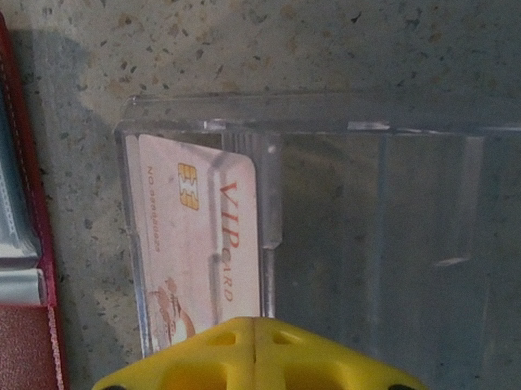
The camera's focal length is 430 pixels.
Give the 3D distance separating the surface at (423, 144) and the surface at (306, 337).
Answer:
7.2 cm
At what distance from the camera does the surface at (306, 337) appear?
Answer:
8.0 cm
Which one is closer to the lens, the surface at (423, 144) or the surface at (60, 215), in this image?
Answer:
The surface at (423, 144)
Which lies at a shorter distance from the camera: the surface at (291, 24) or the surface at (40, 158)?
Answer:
The surface at (291, 24)
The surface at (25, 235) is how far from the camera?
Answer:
13.7 cm
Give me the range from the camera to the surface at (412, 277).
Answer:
13.6 cm
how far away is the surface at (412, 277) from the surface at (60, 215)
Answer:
11.9 cm
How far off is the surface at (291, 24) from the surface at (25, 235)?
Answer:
10.7 cm
